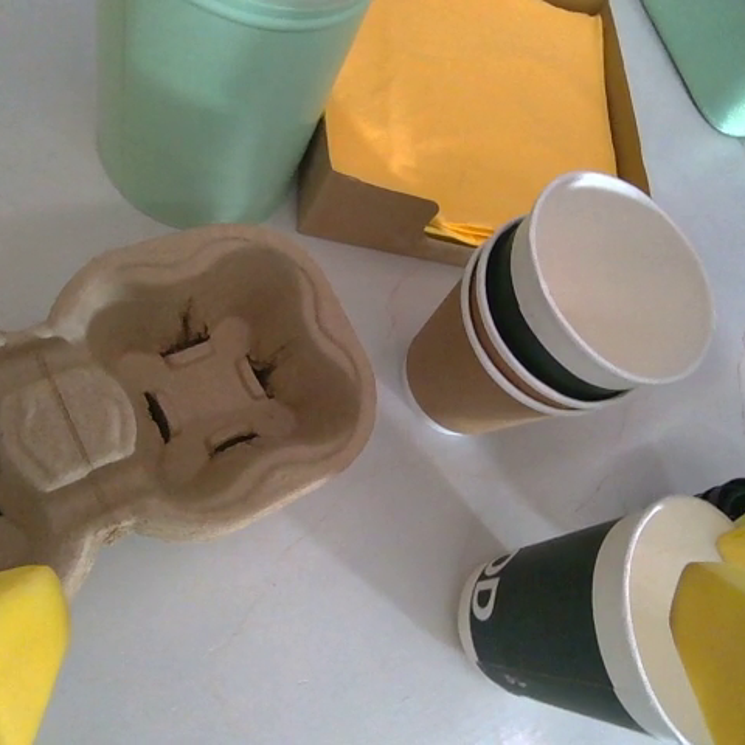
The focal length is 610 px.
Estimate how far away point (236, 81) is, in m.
0.226
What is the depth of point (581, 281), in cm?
22.8
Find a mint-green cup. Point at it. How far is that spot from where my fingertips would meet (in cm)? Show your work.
Where the fingertips would meet: pixel (368, 598), depth ≈ 9.4 cm
Mint-green cup: pixel (213, 86), depth ≈ 22.7 cm
Forward = object depth − fingertip depth = 22.7 − 9.4 = 13.3 cm
Right of the fingertips ≈ -5.6 cm
Down from the fingertips ≈ -14.2 cm
Distance = √(forward² + right² + down²) = √(13.3² + (-5.6)² + (-14.2)²) = 20.2 cm
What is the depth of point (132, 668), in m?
0.245
